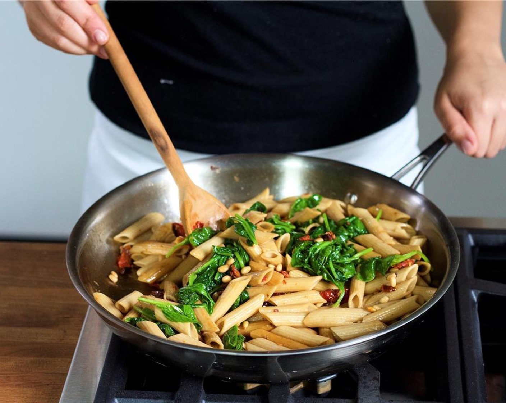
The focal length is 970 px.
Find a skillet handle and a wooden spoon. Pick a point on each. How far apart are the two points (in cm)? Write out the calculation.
Skillet handle: pixel (424, 159), depth ≈ 82.0 cm
Wooden spoon: pixel (160, 139), depth ≈ 76.7 cm
Offset in the image plane ≈ 21.8 cm
Depth offset = 82.0 - 76.7 = 5.3 cm
Total distance = √(offset in the image plane² + depth offset²) = √(21.8² + 5.3²) = 22.4 cm
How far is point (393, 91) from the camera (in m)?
0.951
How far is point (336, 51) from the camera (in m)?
0.912
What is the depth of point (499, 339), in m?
0.772
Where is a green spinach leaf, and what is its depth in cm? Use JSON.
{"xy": [304, 204], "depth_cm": 81.6}
